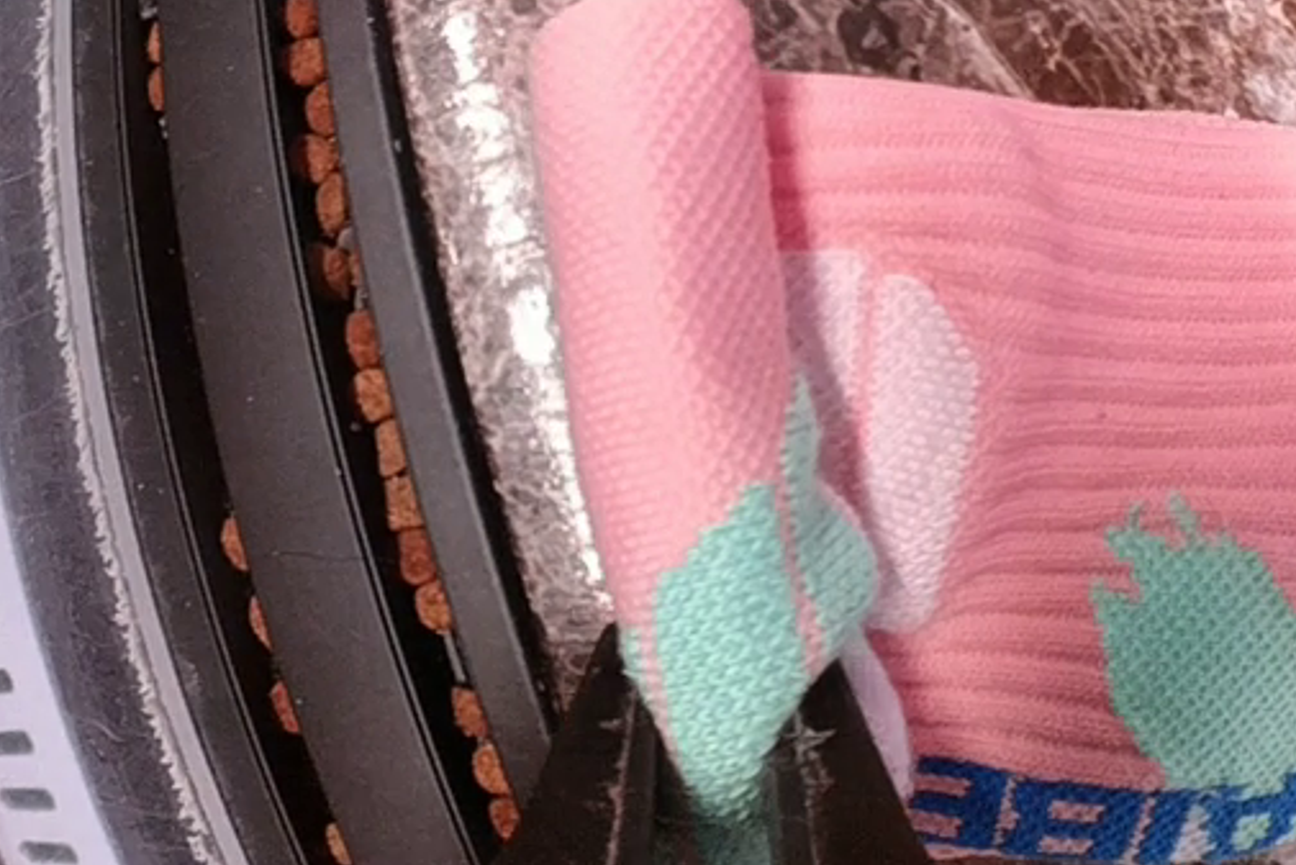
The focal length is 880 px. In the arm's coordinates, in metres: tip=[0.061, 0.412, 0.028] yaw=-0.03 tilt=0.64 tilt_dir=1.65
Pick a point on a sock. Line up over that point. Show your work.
Sock: pixel (1143, 417)
Spot straight below the gripper: (714, 641)
Error right in the picture ≈ 0.043 m
Error up in the picture ≈ 0.020 m
Picture right, in the arm's axes = (cos(yaw), sin(yaw)) = (cos(-0.03), sin(-0.03)) = (1.000, -0.030)
Picture up, in the arm's axes = (-sin(yaw), cos(yaw)) = (0.030, 1.000)
Move = error right · picture right + error up · picture up = 0.043 · (1.000, -0.030) + 0.020 · (0.030, 1.000) = (0.044, 0.019) m
New position = tip + move = (0.061, 0.412) + (0.044, 0.019) = (0.105, 0.431) m
Length of the move = √(0.044² + 0.019²) = 0.048 m
Lined up before the move (within 0.02 m)? 0.048 ≥ 0.02, so no
